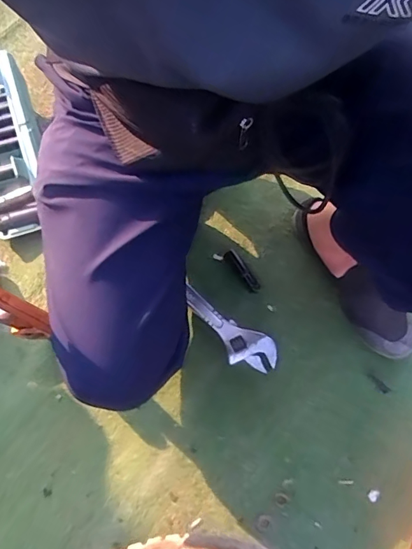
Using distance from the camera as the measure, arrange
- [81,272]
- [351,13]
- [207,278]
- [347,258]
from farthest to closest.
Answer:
[207,278]
[347,258]
[81,272]
[351,13]

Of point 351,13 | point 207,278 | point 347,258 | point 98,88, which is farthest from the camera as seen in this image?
point 207,278

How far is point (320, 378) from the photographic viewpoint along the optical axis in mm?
749

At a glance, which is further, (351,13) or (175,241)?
(175,241)

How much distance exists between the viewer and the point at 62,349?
54.5 cm

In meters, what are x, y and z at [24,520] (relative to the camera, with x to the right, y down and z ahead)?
(-0.268, 0.362, 0.716)

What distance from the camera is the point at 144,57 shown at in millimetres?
309

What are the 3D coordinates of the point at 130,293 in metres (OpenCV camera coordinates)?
(-0.083, 0.020, 0.523)

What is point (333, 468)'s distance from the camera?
725 millimetres

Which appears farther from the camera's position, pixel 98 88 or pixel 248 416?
pixel 248 416

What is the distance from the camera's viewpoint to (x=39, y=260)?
0.802 m

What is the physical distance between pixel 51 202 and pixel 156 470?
1.444ft

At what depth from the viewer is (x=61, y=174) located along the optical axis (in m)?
0.505

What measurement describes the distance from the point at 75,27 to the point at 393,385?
66.4 cm

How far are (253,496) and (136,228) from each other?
45.6 centimetres

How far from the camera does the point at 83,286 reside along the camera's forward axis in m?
0.511

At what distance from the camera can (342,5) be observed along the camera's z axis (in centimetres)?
23.2

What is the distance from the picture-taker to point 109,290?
20.38 inches

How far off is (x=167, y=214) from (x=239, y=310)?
11.80 inches

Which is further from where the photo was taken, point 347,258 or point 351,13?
point 347,258

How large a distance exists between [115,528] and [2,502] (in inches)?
6.91

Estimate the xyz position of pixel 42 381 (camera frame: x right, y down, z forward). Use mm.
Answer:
(-257, 167, 748)

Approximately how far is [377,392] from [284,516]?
22.9cm
